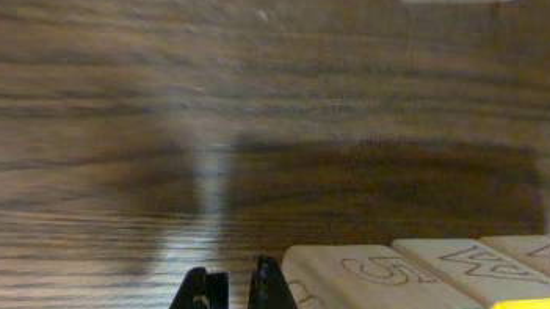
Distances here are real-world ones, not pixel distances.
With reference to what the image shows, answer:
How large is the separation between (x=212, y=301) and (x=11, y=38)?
0.07 m

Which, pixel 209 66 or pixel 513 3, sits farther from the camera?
pixel 513 3

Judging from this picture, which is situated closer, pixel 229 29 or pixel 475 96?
pixel 229 29

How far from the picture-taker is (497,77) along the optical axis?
139 millimetres

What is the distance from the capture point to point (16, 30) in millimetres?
83

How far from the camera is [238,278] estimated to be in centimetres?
11.7

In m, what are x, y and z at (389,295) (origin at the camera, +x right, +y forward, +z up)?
(0.022, 0.107, -0.028)

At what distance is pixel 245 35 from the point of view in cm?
10.3

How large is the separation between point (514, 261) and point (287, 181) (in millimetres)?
64

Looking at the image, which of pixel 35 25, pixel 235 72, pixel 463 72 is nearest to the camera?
pixel 35 25

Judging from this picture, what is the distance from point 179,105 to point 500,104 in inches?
3.51

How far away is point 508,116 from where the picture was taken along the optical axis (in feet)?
0.47

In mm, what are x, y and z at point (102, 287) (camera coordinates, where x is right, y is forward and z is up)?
(-35, 103, -27)

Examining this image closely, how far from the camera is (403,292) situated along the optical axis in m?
0.11

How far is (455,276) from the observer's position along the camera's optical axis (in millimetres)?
120

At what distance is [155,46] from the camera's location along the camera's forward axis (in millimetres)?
95

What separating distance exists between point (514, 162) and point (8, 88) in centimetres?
13.1

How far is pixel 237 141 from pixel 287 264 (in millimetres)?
32

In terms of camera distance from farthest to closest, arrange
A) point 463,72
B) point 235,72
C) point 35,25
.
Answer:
point 463,72, point 235,72, point 35,25

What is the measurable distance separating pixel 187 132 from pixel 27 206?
0.03 m

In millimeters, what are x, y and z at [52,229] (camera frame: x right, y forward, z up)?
(-43, 95, -14)

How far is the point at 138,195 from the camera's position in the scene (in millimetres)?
101

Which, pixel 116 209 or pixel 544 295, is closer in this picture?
pixel 116 209
